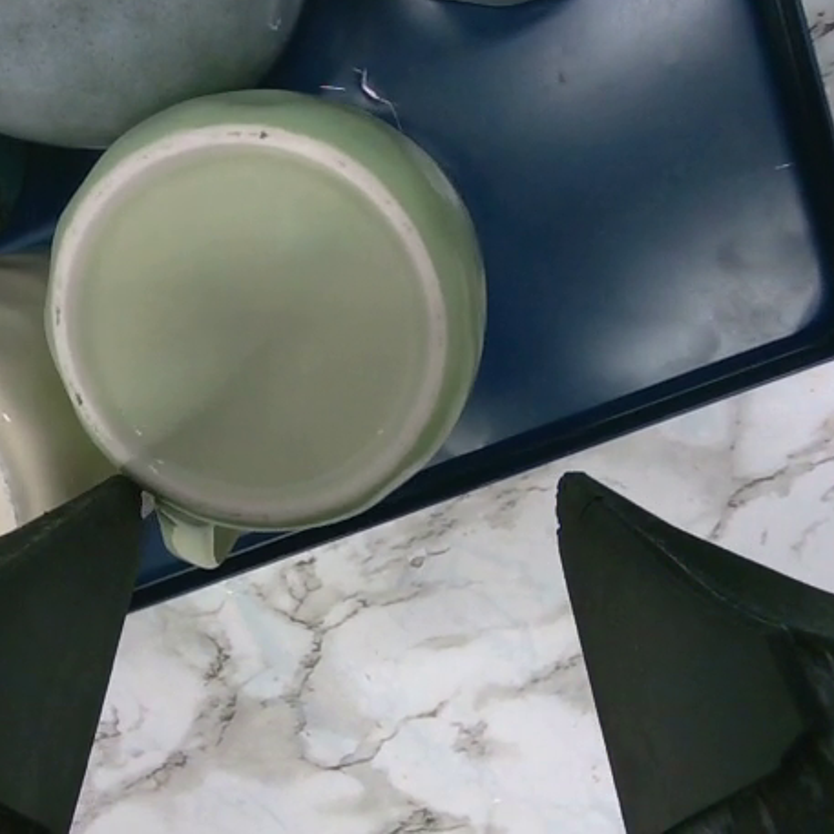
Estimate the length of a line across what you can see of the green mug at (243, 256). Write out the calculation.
True size ≈ 7.8 cm
Opposite edges: (170, 109), (368, 506)
Apparent size = √((368 - 170)² + (506 - 109)²) = 444 px
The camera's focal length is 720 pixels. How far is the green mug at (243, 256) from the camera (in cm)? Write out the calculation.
Depth = focal length · true size / apparent size = 720 · 7.8 / 444 = 12.6 cm
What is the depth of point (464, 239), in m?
0.131
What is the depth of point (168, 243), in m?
0.123
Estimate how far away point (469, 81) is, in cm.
19.2
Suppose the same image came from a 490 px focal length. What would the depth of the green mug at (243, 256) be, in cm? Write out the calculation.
Depth = focal length · true size / apparent size = 490 · 7.8 / 444 = 8.6 cm
